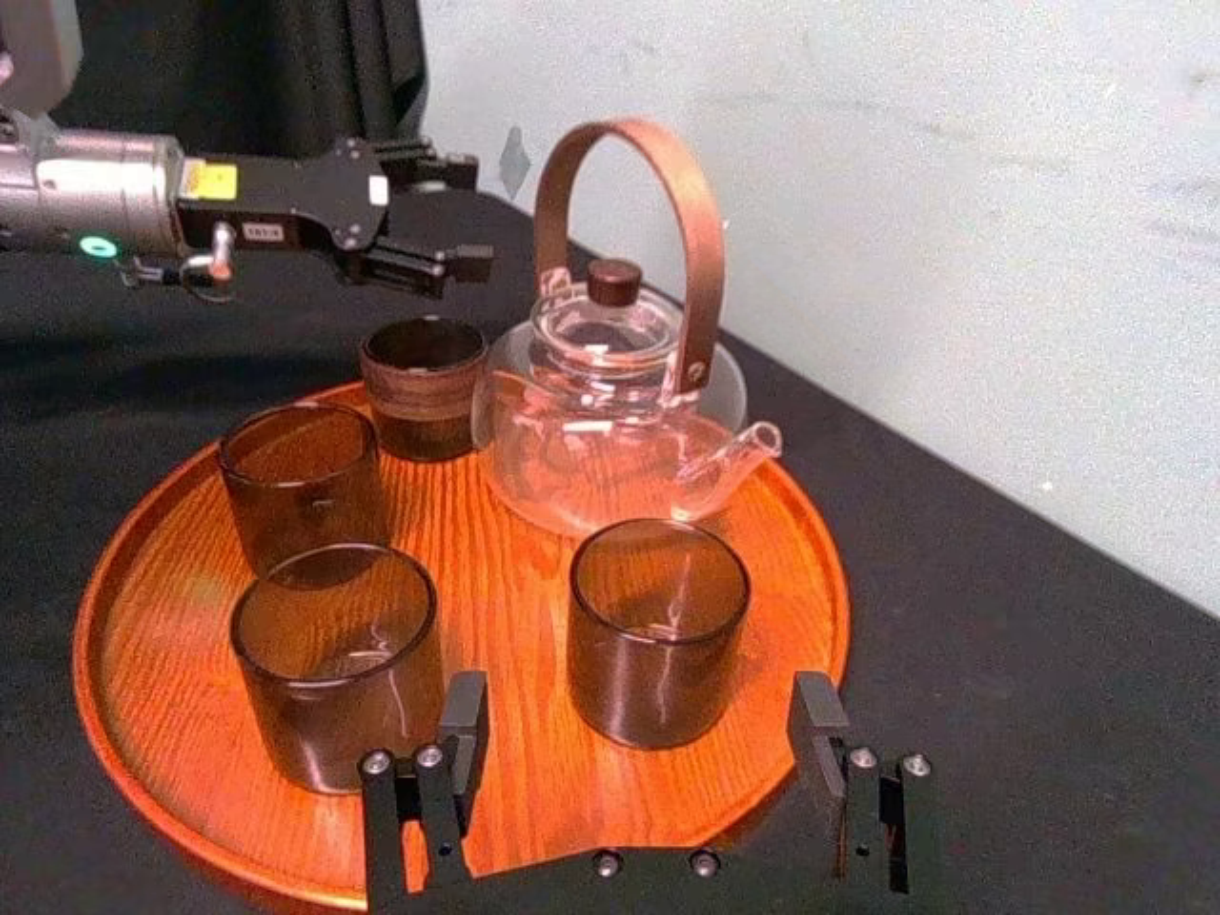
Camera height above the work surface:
0.249 m
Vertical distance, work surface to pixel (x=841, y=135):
0.159 m
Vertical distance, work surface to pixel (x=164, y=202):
0.138 m
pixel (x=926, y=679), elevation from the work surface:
0.000 m
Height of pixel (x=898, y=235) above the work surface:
0.114 m
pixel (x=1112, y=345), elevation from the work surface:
0.102 m
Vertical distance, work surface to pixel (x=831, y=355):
0.020 m
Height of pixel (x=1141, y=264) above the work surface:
0.142 m
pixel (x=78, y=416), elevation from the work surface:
0.000 m
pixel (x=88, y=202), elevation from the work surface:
0.138 m
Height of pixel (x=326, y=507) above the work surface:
0.047 m
